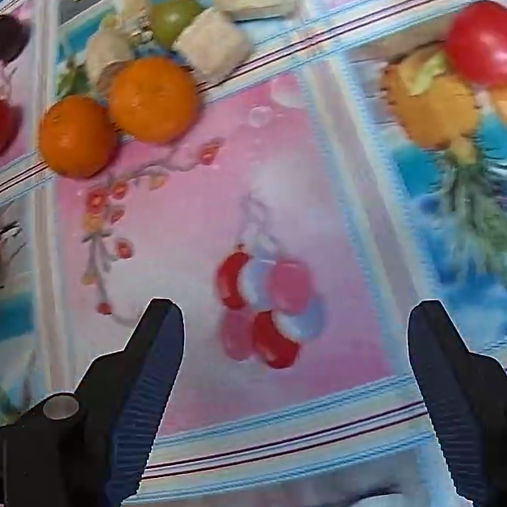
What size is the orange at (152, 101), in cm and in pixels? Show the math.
Physical span: about 3.3 cm
Endpoints: (131, 134), (177, 64)
Span in pixels = sqrt((177 - 131)^2 + (134 - 64)^2) = 84 px
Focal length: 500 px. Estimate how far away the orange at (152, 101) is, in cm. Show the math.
Distance from the camera = focal length * physical span / span in pixels = 500 * 3.3 / 84 = 19.6 cm
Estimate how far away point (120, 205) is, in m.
0.20
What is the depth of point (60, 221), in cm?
21.1
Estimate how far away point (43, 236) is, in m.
0.21
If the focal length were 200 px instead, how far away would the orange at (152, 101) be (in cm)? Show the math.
Distance from the camera = focal length * physical span / span in pixels = 200 * 3.3 / 84 = 7.9 cm
